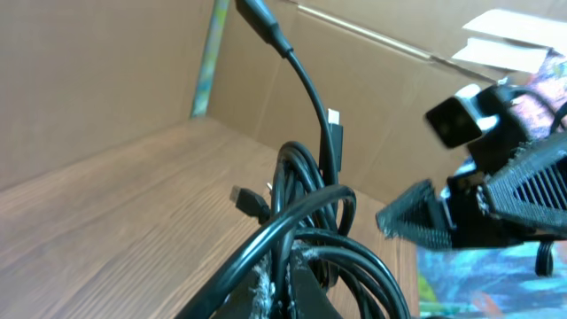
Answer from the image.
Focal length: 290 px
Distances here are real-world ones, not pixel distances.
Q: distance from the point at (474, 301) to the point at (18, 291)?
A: Roughly 118.6 cm
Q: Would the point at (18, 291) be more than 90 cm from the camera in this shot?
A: No
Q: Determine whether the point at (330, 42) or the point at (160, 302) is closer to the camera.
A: The point at (160, 302)
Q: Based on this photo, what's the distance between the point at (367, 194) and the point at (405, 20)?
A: Roughly 51.2 cm
